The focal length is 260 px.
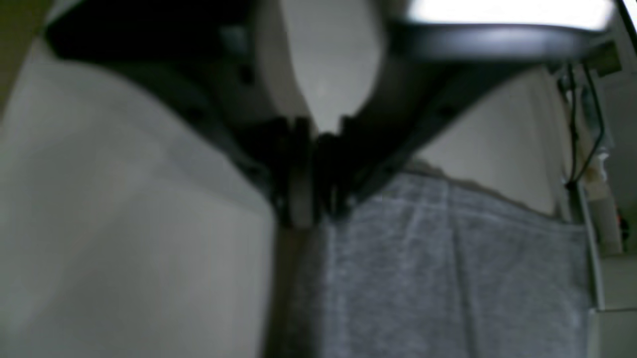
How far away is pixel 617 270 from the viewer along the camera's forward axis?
1.318ft
